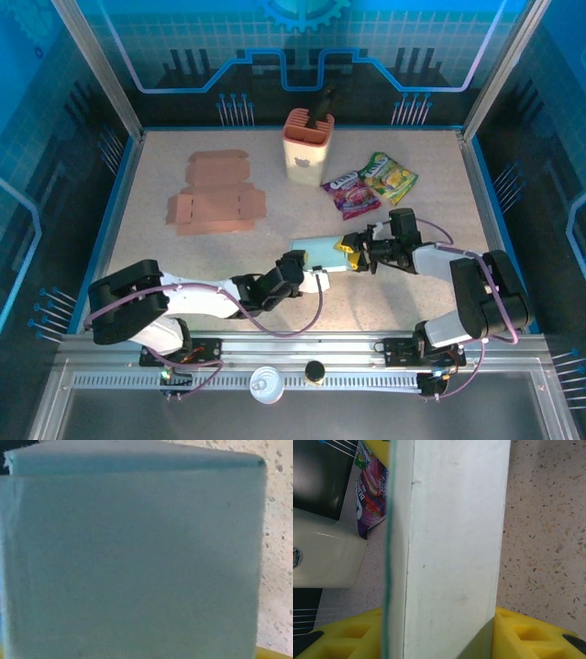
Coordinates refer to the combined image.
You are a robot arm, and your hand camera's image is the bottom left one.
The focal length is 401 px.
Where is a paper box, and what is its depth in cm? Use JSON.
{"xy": [128, 573], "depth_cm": 5.7}
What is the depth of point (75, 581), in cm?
5.6
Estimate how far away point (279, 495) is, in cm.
13.8
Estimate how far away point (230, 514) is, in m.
0.058
